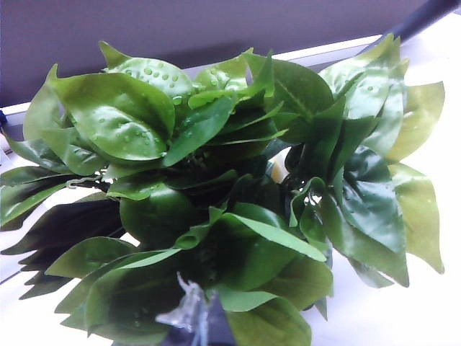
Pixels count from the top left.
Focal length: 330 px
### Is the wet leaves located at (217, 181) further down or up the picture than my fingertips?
up

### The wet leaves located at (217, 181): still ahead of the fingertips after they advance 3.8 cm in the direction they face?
yes

